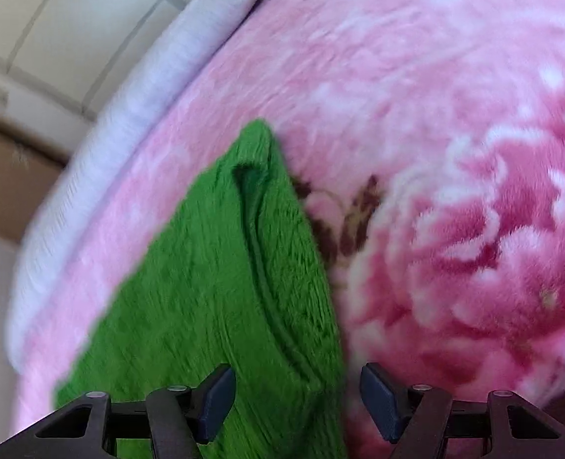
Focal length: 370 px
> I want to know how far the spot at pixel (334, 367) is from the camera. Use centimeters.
14.2 cm.
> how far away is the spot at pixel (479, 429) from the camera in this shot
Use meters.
0.073 m.
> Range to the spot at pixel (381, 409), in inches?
3.7 in.
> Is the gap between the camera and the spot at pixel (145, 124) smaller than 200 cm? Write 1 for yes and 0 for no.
1
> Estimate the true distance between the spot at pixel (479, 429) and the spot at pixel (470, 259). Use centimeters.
7.3 cm.
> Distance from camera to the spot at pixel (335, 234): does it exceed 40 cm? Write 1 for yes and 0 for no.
0
